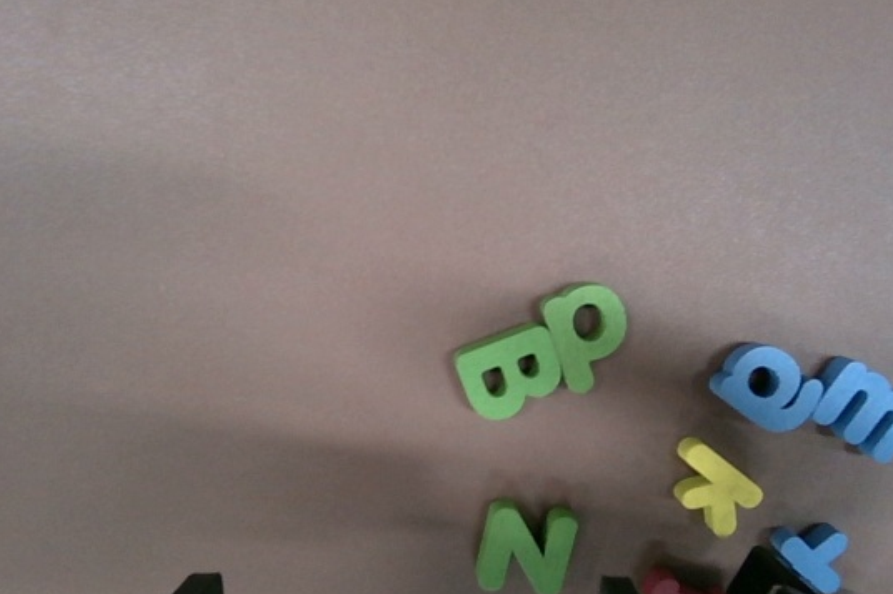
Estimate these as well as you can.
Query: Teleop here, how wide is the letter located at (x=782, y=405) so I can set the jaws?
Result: 23 millimetres.
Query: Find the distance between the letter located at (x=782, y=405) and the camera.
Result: 212 millimetres.
